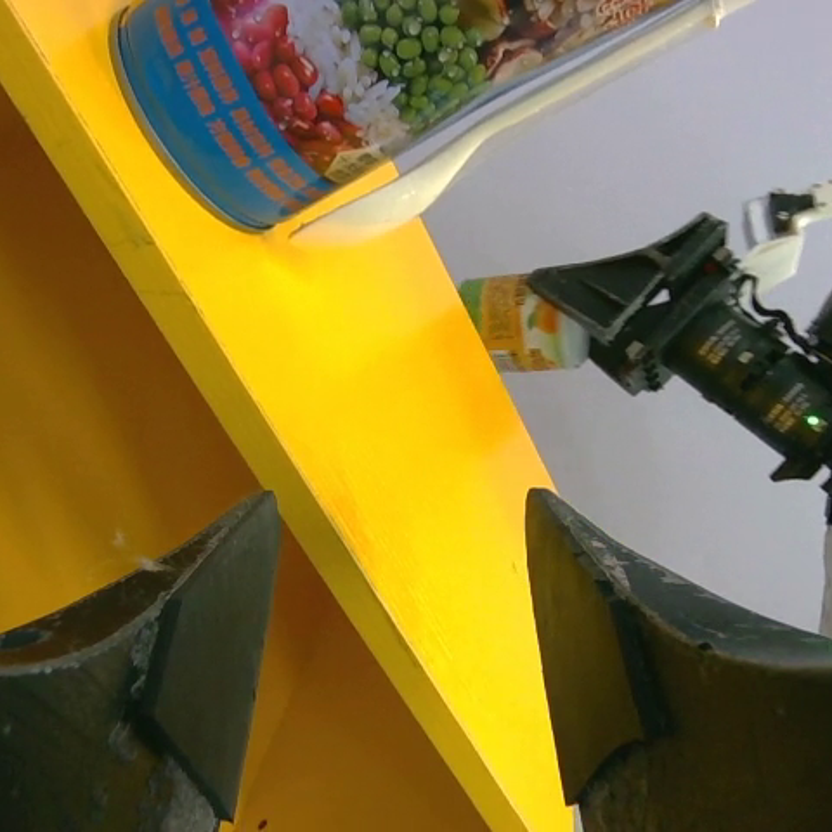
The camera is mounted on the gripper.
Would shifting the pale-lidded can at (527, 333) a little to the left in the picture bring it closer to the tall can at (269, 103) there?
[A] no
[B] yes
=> [B]
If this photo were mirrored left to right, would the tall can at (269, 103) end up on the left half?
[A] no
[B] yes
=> [A]
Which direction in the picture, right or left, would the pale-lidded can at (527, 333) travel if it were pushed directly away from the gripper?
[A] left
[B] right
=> [B]
